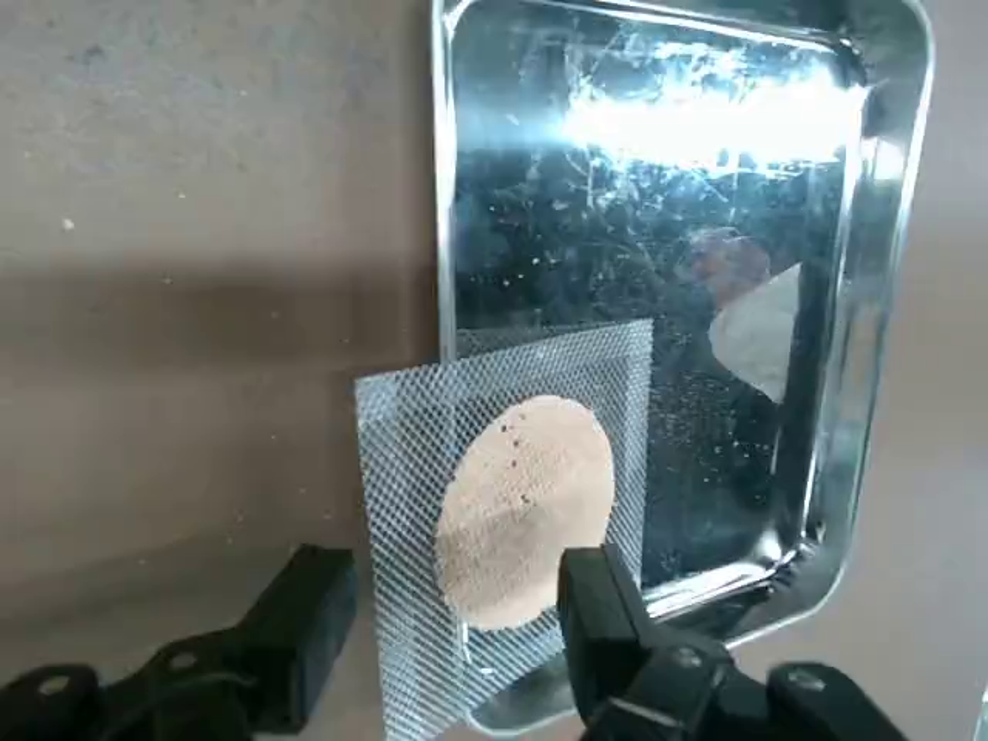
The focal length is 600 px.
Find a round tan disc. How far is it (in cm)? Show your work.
Position in the image: (525, 511)
Opposite edges: (449, 605), (595, 416)
Size in the image = √((595 - 449)² + (605 - 416)²) = 239 px
True size ≈ 8.2 cm
Distance from the camera = focal length × true size / size in the image = 600 × 8.2 / 239 = 20.6 cm
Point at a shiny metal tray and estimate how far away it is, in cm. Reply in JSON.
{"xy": [446, 232], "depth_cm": 18.1}
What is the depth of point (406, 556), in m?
0.173
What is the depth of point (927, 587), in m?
0.365
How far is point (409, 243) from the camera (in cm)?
18.1
